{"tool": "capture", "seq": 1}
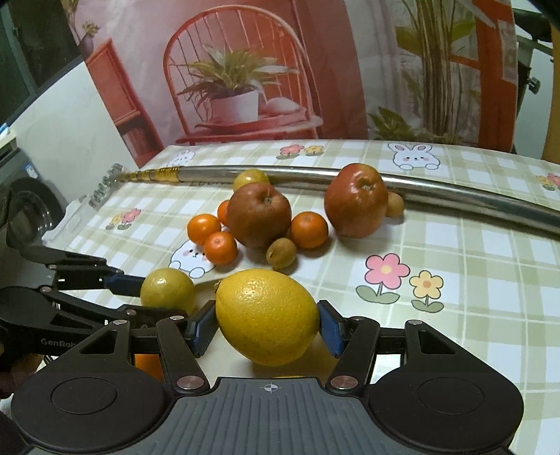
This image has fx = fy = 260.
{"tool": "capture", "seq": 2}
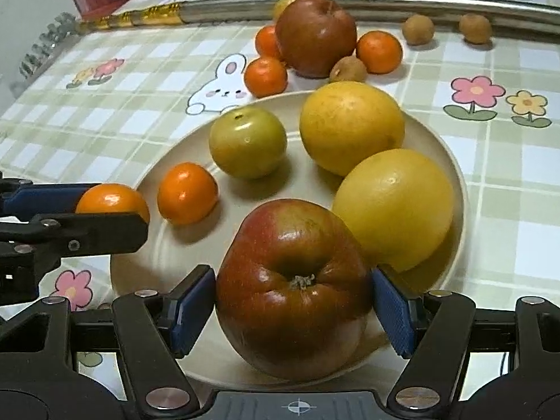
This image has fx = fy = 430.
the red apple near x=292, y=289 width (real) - 2.0 in
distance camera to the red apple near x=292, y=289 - 4.9 in
